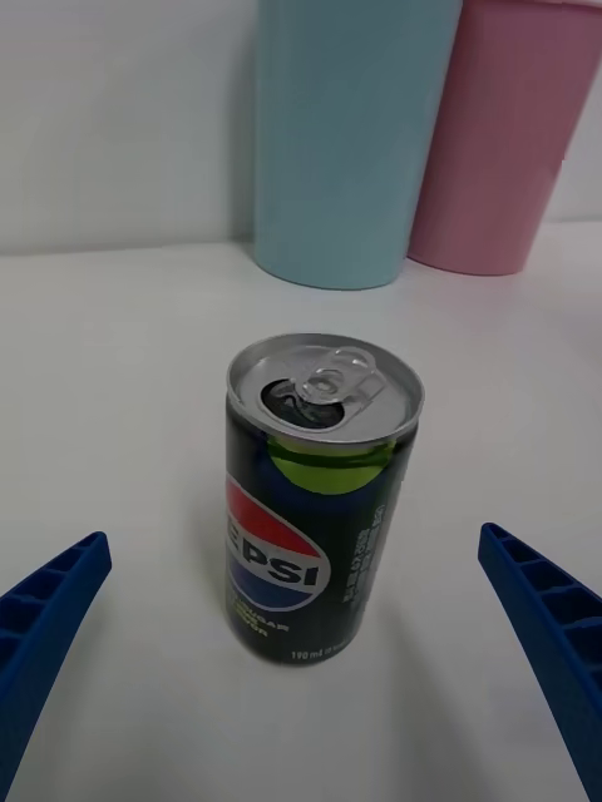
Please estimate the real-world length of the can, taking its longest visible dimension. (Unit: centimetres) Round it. 11 centimetres
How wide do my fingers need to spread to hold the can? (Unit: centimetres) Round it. 5 centimetres
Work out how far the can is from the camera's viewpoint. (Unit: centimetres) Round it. 12 centimetres
